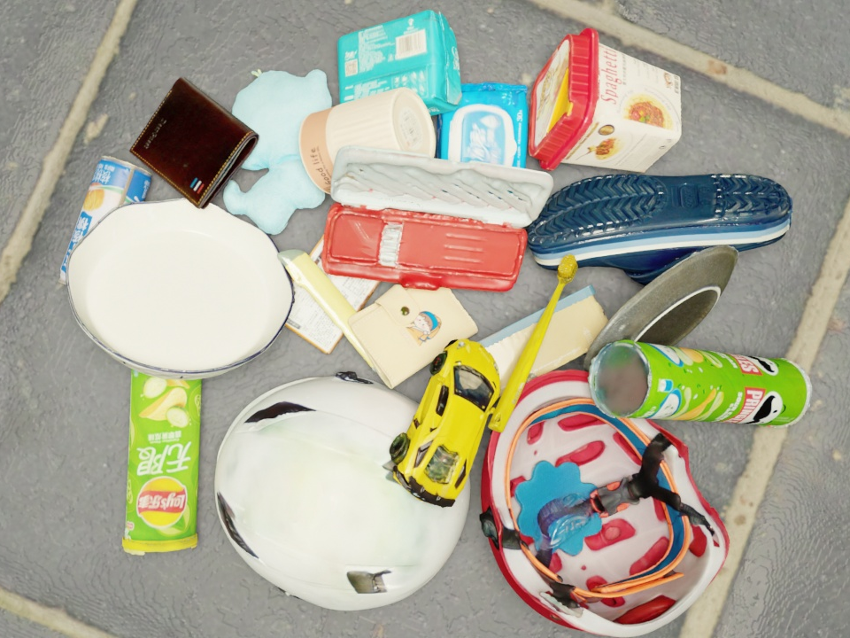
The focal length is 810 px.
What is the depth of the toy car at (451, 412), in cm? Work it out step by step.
Edge pixels: (485, 350), (413, 495)
Actual size across the view ~ 14.4 cm
Size in pixels = sqrt((485 - 413)**2 + (495 - 350)**2) = 162 px
Distance from the camera = focal length * actual size / size in pixels = 810 * 14.4 / 162 = 72.0 cm
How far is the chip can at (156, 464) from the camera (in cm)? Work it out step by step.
Edge pixels: (164, 378), (159, 552)
Actual size across the view ~ 17.1 cm
Size in pixels = sqrt((164 - 159)**2 + (552 - 378)**2) = 174 px
Distance from the camera = focal length * actual size / size in pixels = 810 * 17.1 / 174 = 79.6 cm
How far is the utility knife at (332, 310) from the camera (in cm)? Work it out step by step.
Edge pixels: (280, 259), (388, 380)
Actual size across the view ~ 16.2 cm
Size in pixels = sqrt((388 - 280)**2 + (380 - 259)**2) = 162 px
Distance from the camera = focal length * actual size / size in pixels = 810 * 16.2 / 162 = 81.0 cm
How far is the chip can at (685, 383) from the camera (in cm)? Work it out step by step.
Edge pixels: (588, 376), (811, 390)
Actual size across the view ~ 21.0 cm
Size in pixels = sqrt((811 - 588)**2 + (390 - 376)**2) = 223 px
Distance from the camera = focal length * actual size / size in pixels = 810 * 21.0 / 223 = 76.3 cm
